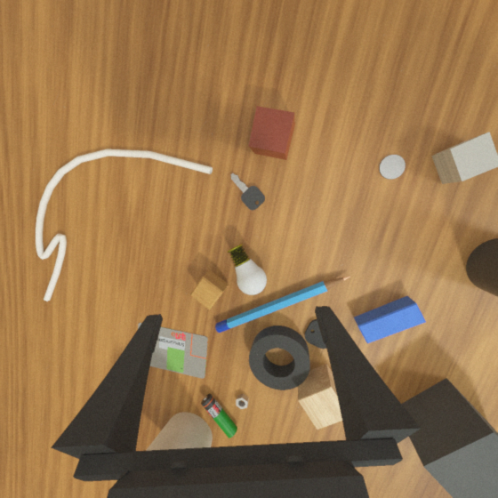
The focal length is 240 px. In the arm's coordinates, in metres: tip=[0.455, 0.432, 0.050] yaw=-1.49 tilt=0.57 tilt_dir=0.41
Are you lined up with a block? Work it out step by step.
Block: pixel (209, 289)
Spot straight below the gripper: (266, 260)
Offset right in the image ≈ -0.053 m
Offset up in the image ≈ -0.023 m
Image right, in the arm's axes = (cos(yaw), sin(yaw)) = (cos(-1.49), sin(-1.49)) = (0.081, -0.997)
Image up, in the arm's axes = (-sin(yaw), cos(yaw)) = (0.997, 0.081)
Move = offset right × image right + offset up × image up = -0.053 × (0.081, -0.997) + (-0.023) × (0.997, 0.081) = (-0.027, 0.051) m
New position = tip + move = (0.455, 0.432) + (-0.027, 0.051) = (0.428, 0.483) m
Length of the move = √((-0.027)² + 0.051²) = 0.058 m
Lined up (within 0.02 m)? 0.058 ≥ 0.02, so no
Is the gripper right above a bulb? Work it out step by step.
Bulb: pixel (247, 272)
Spot straight below the gripper: (266, 260)
Offset right in the image ≈ -0.016 m
Offset up in the image ≈ -0.006 m
Image right, in the arm's axes = (cos(yaw), sin(yaw)) = (cos(-1.49), sin(-1.49)) = (0.081, -0.997)
Image up, in the arm's axes = (-sin(yaw), cos(yaw)) = (0.997, 0.081)
Move = offset right × image right + offset up × image up = -0.016 × (0.081, -0.997) + (-0.006) × (0.997, 0.081) = (-0.007, 0.015) m
New position = tip + move = (0.455, 0.432) + (-0.007, 0.015) = (0.448, 0.447) m
Length of the move = √((-0.007)² + 0.015²) = 0.017 m
Lined up (within 0.02 m)? 0.017 < 0.02, so yes
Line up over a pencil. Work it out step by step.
Pencil: pixel (278, 304)
Spot straight below the gripper: (266, 260)
Offset right in the image ≈ 0.012 m
Offset up in the image ≈ -0.042 m
Image right, in the arm's axes = (cos(yaw), sin(yaw)) = (cos(-1.49), sin(-1.49)) = (0.081, -0.997)
Image up, in the arm's axes = (-sin(yaw), cos(yaw)) = (0.997, 0.081)
Move = offset right × image right + offset up × image up = 0.012 × (0.081, -0.997) + (-0.042) × (0.997, 0.081) = (-0.041, -0.015) m
New position = tip + move = (0.455, 0.432) + (-0.041, -0.015) = (0.414, 0.417) m
Length of the move = √((-0.041)² + (-0.015)²) = 0.044 m
Lined up before moving (within 0.02 m)? 0.044 ≥ 0.02, so no
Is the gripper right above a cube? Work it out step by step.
Cube: pixel (272, 132)
Spot straight below the gripper: (266, 260)
Offset right in the image ≈ 0.012 m
Offset up in the image ≈ 0.110 m
Image right, in the arm's axes = (cos(yaw), sin(yaw)) = (cos(-1.49), sin(-1.49)) = (0.081, -0.997)
Image up, in the arm's axes = (-sin(yaw), cos(yaw)) = (0.997, 0.081)
Move = offset right × image right + offset up × image up = 0.012 × (0.081, -0.997) + 0.110 × (0.997, 0.081) = (0.111, -0.003) m
New position = tip + move = (0.455, 0.432) + (0.111, -0.003) = (0.566, 0.429) m
Length of the move = √(0.111² + (-0.003)²) = 0.111 m
Lined up (within 0.02 m)? 0.111 ≥ 0.02, so no
